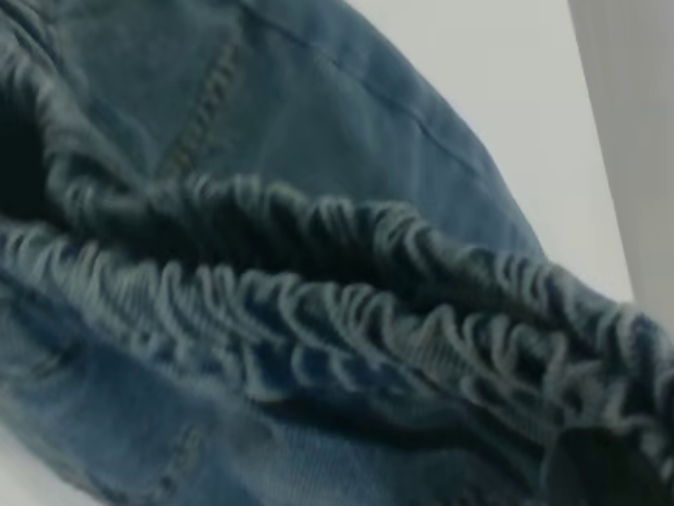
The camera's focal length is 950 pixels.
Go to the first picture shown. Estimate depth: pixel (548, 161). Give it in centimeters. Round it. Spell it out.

Fifty-six centimetres.

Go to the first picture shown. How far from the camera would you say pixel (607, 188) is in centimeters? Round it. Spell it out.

Sixty-five centimetres.

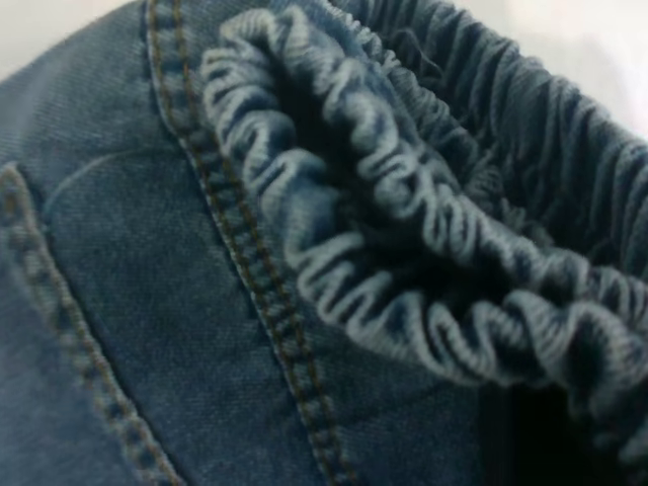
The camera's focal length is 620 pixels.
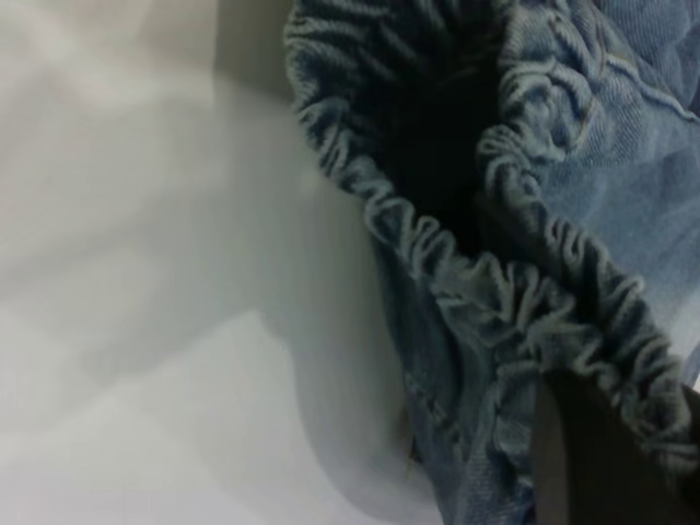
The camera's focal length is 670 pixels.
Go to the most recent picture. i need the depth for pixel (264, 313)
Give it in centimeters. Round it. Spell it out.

Nineteen centimetres.

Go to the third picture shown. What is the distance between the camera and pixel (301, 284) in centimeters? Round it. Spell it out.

Twenty centimetres.

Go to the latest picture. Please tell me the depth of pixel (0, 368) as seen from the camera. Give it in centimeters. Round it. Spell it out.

Fourteen centimetres.

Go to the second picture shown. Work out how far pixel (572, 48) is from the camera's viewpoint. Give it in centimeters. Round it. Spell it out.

Forty-five centimetres.

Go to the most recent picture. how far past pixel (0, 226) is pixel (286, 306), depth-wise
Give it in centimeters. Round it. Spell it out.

Six centimetres.

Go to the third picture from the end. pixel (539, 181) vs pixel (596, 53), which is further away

Pixel (596, 53).

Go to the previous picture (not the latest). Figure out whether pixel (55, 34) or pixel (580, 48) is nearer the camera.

Pixel (55, 34).

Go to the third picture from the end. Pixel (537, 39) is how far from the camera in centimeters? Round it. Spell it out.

Fifty-three centimetres.

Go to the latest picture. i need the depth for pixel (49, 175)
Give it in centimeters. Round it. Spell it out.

Thirteen centimetres.

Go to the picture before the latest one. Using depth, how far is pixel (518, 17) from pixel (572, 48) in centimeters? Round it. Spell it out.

Five centimetres.

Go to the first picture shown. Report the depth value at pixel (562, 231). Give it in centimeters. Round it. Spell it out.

Sixty centimetres.

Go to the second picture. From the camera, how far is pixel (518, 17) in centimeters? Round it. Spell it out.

Forty-three centimetres.

